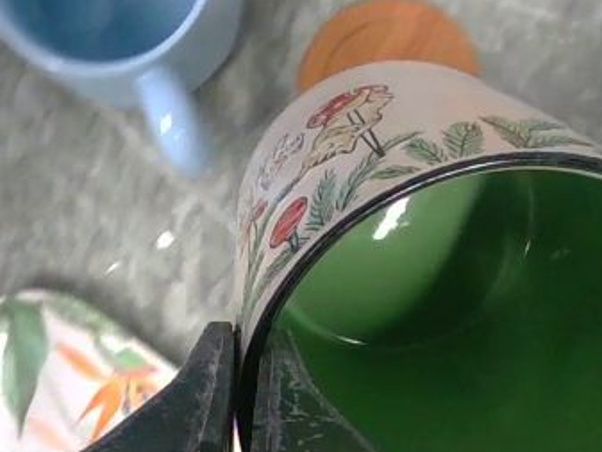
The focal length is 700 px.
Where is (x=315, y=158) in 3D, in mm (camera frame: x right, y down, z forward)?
(3, -14, 148)

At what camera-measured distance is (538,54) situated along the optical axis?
13.99 inches

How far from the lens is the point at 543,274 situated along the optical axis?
19.0 cm

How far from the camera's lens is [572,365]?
0.18 m

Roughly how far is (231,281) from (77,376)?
0.09 m

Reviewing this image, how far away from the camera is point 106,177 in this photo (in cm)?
34.7

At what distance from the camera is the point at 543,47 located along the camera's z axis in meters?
0.35

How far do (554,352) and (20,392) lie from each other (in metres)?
0.27

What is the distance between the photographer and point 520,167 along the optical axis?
0.387ft

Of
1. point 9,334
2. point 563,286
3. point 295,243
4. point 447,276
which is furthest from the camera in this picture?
point 9,334

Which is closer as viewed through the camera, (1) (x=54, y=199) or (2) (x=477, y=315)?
(2) (x=477, y=315)

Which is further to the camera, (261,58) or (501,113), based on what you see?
(261,58)

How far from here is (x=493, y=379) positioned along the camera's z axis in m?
0.19

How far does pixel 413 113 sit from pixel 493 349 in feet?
0.28

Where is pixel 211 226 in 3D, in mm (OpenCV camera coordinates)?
(-45, 0, 352)

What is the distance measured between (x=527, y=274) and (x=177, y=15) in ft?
0.69

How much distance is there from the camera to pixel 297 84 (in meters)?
0.35

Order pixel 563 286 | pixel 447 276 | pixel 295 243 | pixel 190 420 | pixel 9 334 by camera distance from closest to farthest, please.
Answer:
pixel 190 420, pixel 295 243, pixel 563 286, pixel 447 276, pixel 9 334

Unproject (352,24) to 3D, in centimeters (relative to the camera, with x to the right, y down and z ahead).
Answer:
(2.5, -9.7, 34.1)

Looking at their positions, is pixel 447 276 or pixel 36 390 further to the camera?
pixel 36 390

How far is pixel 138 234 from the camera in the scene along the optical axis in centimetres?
35.0

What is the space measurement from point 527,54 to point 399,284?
200 millimetres

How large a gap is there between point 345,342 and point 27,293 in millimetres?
193
